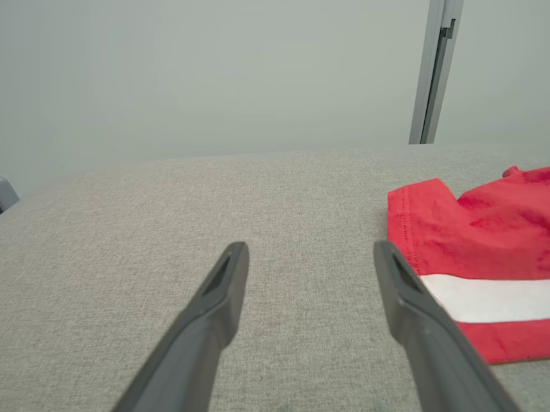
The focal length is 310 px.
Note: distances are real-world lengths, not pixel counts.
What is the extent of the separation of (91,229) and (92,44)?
49.4 centimetres

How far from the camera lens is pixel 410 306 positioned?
0.073 metres

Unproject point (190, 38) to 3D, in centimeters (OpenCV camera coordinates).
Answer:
(-15.5, -31.2, 63.3)

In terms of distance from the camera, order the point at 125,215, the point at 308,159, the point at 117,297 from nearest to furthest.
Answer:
the point at 117,297, the point at 125,215, the point at 308,159

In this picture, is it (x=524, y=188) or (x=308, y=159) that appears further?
(x=308, y=159)

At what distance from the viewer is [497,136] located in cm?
70.4

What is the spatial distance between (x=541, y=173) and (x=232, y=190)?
0.286 m

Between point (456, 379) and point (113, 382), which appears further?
point (113, 382)

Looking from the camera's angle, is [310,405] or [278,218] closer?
[310,405]

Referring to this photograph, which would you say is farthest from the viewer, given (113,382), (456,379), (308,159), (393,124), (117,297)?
(393,124)

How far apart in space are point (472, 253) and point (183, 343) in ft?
0.644

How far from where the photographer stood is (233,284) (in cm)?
8.7

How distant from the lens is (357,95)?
2.201 feet

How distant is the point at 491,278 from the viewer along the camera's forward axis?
191 mm

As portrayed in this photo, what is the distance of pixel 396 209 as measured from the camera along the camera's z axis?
0.787 ft

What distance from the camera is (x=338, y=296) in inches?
7.98

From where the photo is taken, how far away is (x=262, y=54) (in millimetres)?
641

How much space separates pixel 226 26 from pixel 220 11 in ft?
0.085

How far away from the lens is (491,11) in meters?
0.578

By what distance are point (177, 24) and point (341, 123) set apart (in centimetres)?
36.7

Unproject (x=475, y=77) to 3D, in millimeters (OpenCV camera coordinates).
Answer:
(431, -280, 643)

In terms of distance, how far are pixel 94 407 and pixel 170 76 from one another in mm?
627

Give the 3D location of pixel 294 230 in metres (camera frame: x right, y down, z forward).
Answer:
(0.017, 0.021, 0.267)
